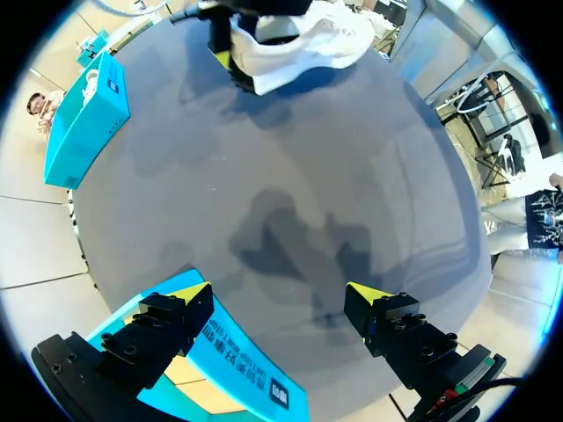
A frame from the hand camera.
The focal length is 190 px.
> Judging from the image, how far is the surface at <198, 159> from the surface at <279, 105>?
0.176 m.
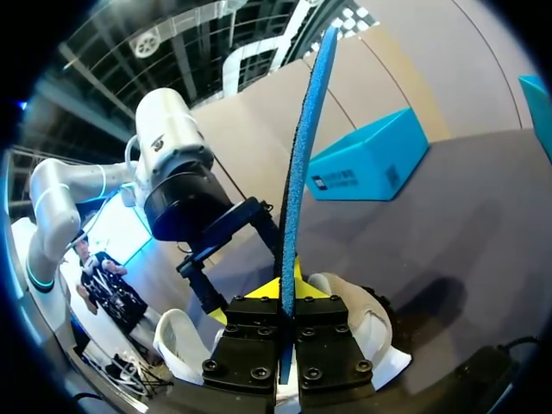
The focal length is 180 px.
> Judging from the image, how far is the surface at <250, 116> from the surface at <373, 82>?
1.422 m.
